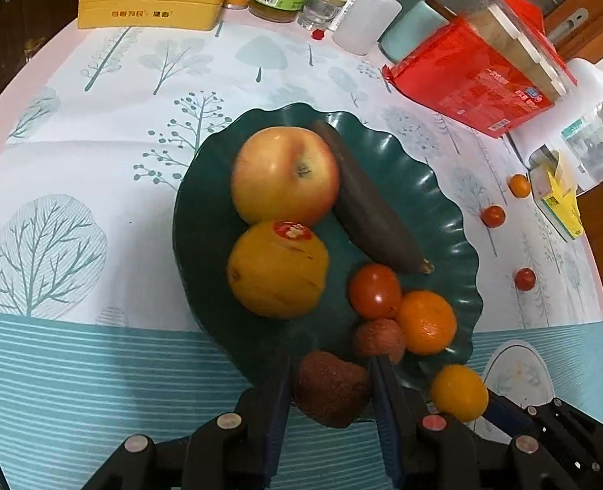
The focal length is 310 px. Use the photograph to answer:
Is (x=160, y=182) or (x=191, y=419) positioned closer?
(x=191, y=419)

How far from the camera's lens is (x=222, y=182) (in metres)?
0.193

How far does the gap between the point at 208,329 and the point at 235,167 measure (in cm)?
8.7

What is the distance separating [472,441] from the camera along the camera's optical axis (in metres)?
0.056

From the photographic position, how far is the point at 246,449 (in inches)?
2.61

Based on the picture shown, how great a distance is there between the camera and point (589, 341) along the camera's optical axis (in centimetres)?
37.5

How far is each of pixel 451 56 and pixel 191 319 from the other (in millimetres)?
404

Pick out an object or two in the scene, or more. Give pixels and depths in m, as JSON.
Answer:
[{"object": "red sticker", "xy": [292, 231], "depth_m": 0.152}, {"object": "bright orange mandarin", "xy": [426, 322], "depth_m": 0.181}, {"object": "scalloped dark green plate", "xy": [450, 241], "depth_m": 0.258}, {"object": "pinkish rough lychee", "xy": [379, 340], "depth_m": 0.168}, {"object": "red tomato", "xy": [374, 290], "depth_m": 0.184}, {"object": "blackened banana", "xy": [374, 210], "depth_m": 0.204}]

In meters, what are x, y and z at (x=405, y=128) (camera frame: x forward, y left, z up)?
(0.348, -0.123, 0.145)

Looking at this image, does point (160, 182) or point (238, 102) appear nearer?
point (160, 182)

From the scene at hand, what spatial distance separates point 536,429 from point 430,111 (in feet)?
1.400

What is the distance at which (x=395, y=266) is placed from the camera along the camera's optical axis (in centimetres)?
21.0

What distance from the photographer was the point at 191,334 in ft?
0.535

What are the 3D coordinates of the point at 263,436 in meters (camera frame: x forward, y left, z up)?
(0.070, 0.011, -0.050)

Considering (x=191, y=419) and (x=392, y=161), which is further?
(x=392, y=161)

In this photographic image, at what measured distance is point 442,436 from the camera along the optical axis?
61mm

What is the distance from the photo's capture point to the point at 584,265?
1.619 feet

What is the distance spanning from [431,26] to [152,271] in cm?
49.2
